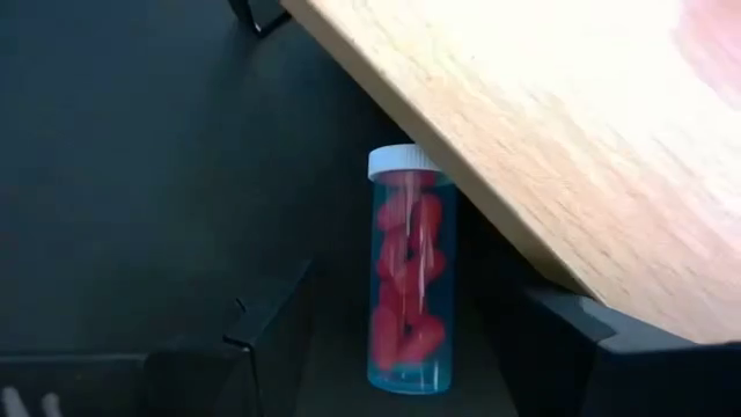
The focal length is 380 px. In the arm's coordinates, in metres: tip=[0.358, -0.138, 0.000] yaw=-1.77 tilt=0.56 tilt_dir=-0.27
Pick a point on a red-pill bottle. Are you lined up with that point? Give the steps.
Red-pill bottle: pixel (408, 269)
Where the gripper would land: (404, 267)
Offset right in the image ~ -0.002 m
Offset up in the image ~ -0.001 m
Image right, in the arm's axes = (cos(yaw), sin(yaw)) = (cos(-1.77), sin(-1.77)) = (-0.198, -0.980)
Image up, in the arm's axes = (-sin(yaw), cos(yaw)) = (0.980, -0.198)
Move = offset right * image right + offset up * image up = -0.002 * (-0.198, -0.980) + (-0.001) * (0.980, -0.198) = (-0.001, 0.002) m
New position = tip + move = (0.358, -0.138) + (-0.001, 0.002) = (0.357, -0.136) m
Length of the move = sqrt((-0.001)**2 + 0.002**2) = 0.002 m
Lined up (within 0.02 m)? 0.002 < 0.02, so yes
